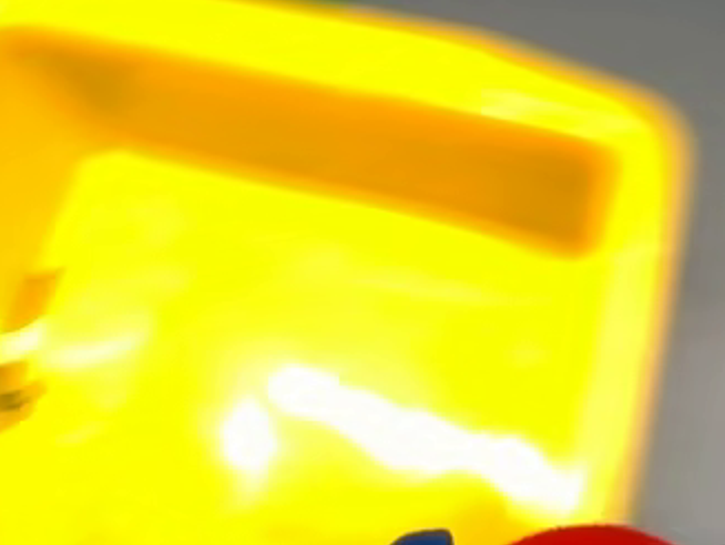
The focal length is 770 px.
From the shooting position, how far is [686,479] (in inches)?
6.25

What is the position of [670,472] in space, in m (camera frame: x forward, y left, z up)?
(0.160, -0.064, -0.042)

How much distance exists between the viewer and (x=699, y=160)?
0.174 metres

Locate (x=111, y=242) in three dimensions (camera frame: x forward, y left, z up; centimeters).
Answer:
(18.3, 5.5, 0.7)

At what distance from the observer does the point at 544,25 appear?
0.188 metres

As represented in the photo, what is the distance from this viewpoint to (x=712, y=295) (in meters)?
0.167

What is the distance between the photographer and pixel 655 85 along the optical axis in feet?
0.589

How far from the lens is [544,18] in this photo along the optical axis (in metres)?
0.188

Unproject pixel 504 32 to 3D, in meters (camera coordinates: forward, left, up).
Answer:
(0.188, -0.035, 0.061)

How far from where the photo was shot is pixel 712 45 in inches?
7.07

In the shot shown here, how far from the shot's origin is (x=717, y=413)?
6.33 inches

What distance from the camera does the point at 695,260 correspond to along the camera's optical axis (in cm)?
16.9
